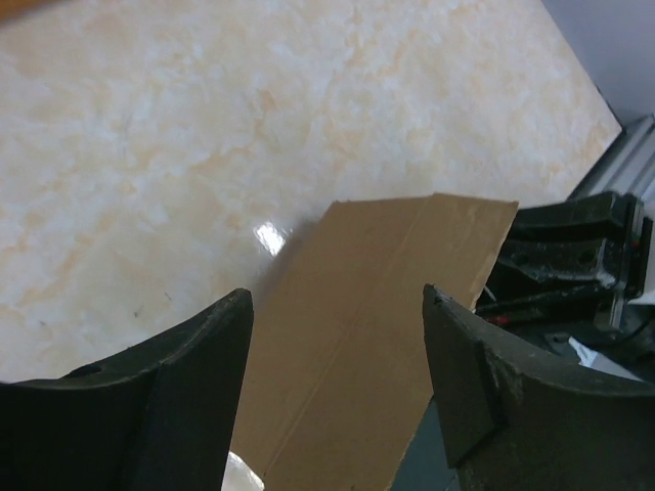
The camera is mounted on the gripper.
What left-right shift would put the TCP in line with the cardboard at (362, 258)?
right by 1.7 cm
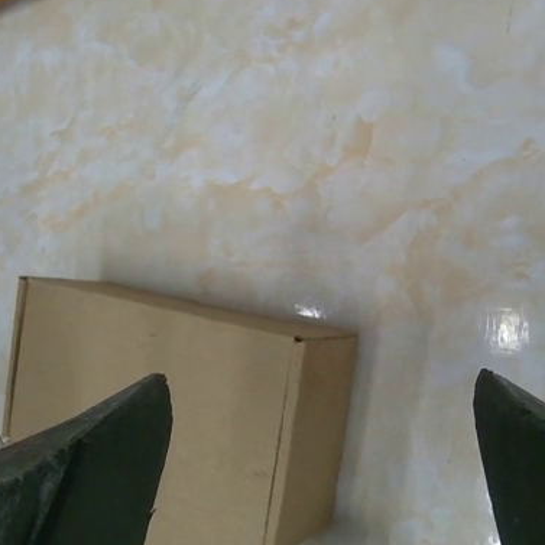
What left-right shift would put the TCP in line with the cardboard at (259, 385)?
left by 2.8 cm
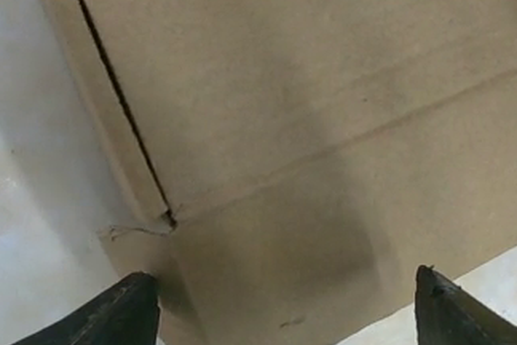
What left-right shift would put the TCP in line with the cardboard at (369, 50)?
right by 2.0 cm
